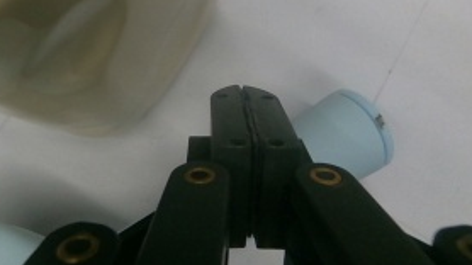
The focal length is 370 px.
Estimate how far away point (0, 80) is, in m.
0.054
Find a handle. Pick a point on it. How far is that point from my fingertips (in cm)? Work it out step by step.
Where the fingertips would meet: at (240, 137), depth: about 11.2 cm
Handle: at (348, 138), depth: about 11.7 cm
Ahead = object depth - fingertip depth = 11.7 - 11.2 = 0.5 cm
Right of the fingertips: about 3.5 cm
Down from the fingertips: about 0.1 cm
Distance = sqrt(ahead^2 + right^2 + down^2) = sqrt(0.5^2 + 3.5^2 + 0.1^2) = 3.5 cm
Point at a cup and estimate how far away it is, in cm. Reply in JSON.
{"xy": [63, 7], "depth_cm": 5.1}
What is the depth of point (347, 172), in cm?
7.6
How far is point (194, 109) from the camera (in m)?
0.143
